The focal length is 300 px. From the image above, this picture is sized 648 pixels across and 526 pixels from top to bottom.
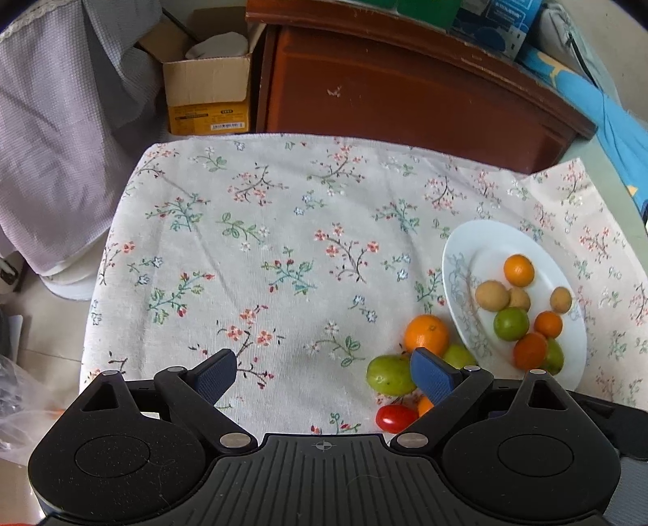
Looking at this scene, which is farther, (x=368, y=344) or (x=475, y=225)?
(x=475, y=225)

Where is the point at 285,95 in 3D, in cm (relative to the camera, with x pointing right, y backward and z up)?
(-4.0, -26.3, 18.7)

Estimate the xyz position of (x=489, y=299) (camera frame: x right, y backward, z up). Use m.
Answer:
(0.138, -0.227, -0.017)

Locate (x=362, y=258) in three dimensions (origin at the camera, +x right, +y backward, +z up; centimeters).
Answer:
(3.1, -24.7, 1.8)

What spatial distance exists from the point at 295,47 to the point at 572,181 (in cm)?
41.0

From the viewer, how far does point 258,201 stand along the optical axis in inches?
10.24

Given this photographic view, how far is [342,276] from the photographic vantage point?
9.28 inches

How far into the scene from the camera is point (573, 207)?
1.106ft

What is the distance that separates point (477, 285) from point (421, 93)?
0.210 meters

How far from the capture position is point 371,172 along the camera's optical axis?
0.307 meters

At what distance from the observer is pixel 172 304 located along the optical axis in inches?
7.61

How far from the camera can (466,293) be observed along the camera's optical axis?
240 millimetres

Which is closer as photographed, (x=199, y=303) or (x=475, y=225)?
(x=199, y=303)

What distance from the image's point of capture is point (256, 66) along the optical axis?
0.339 m

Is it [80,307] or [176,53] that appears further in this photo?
[80,307]

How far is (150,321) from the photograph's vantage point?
0.181 m

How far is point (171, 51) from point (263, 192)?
0.349 meters

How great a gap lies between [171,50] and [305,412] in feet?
1.759

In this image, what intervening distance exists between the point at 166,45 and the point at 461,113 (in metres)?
0.453

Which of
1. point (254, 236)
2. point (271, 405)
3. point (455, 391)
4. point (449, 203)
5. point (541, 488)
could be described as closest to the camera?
point (541, 488)

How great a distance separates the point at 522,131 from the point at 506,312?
0.899 feet

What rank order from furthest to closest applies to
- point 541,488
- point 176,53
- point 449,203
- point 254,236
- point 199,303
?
point 176,53
point 449,203
point 254,236
point 199,303
point 541,488

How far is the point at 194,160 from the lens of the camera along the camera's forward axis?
267 millimetres
